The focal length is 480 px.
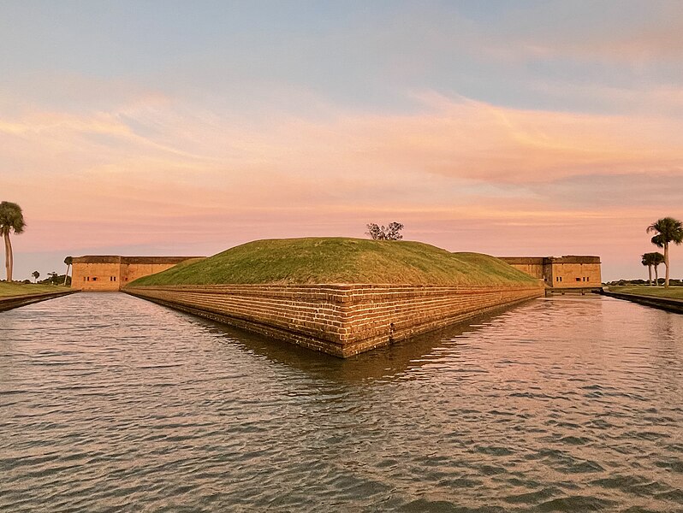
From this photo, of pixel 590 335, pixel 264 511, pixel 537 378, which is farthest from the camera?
pixel 590 335

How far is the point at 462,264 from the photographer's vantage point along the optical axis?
51.8 m

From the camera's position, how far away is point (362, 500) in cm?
483

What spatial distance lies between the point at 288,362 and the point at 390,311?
18.5 ft

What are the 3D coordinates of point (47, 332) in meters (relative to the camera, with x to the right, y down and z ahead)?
(-12.17, 3.13, 19.77)

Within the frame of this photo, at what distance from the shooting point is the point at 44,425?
7.28 meters

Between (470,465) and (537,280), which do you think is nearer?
(470,465)

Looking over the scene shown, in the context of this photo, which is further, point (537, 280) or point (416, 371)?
point (537, 280)

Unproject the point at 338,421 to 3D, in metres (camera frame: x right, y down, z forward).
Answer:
(-0.05, 2.59, 7.47)

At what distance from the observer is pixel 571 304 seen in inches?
1732

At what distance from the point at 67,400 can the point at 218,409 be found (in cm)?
300

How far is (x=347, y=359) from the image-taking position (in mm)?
13406

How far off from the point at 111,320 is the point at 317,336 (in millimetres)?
16405

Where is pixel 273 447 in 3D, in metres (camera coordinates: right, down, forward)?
(-0.89, 2.51, 6.28)

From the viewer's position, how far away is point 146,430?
6.96 m

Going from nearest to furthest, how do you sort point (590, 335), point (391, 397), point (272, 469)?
point (272, 469), point (391, 397), point (590, 335)

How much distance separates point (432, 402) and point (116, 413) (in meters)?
5.43

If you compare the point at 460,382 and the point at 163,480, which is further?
the point at 460,382

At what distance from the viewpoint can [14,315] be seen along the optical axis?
2750 cm

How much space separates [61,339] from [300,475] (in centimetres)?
1576

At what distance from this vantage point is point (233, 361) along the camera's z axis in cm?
1319

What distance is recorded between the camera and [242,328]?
23.0 metres

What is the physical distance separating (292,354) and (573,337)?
11328 millimetres
